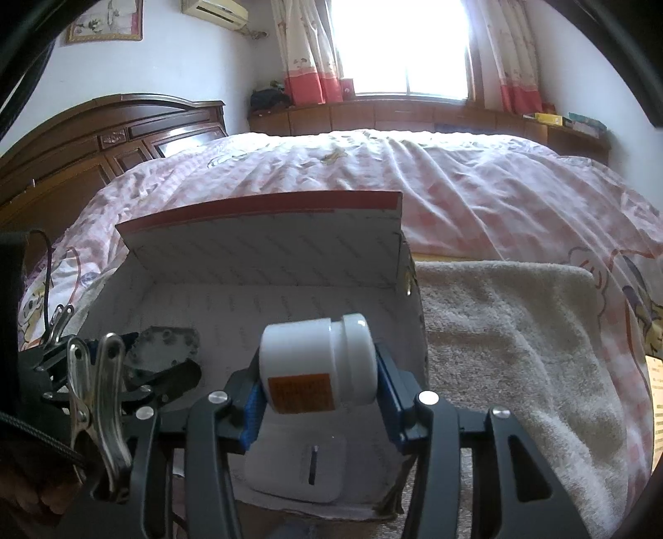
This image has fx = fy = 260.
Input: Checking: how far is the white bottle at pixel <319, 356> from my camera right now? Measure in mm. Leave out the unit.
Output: 88
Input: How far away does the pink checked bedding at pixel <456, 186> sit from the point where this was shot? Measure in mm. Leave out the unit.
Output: 293
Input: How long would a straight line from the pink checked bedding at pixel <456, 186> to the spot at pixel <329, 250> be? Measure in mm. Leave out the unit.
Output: 236
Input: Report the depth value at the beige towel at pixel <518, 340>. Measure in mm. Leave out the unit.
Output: 143
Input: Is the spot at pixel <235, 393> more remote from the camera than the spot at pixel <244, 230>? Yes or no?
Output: no
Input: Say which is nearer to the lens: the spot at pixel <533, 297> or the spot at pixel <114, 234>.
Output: spot at pixel <533, 297>
